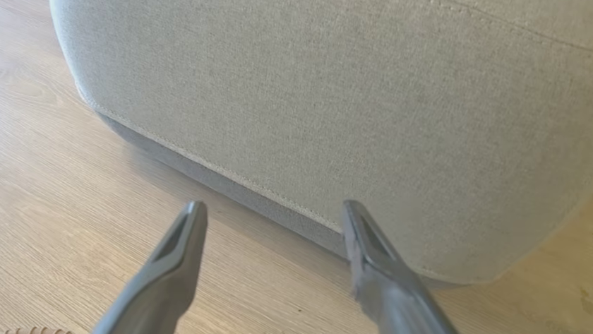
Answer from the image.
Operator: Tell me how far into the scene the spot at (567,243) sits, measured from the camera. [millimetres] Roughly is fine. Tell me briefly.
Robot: The spot at (567,243) sits about 563 millimeters away.
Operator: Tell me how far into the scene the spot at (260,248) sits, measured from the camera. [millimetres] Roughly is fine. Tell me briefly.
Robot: The spot at (260,248) sits about 450 millimeters away.
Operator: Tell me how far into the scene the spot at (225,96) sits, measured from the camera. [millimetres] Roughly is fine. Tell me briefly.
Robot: The spot at (225,96) sits about 312 millimeters away.
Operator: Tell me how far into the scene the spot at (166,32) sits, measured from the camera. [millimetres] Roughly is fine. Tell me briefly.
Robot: The spot at (166,32) sits about 303 millimeters away.
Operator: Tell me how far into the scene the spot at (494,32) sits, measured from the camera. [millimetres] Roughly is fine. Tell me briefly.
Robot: The spot at (494,32) sits about 214 millimeters away.
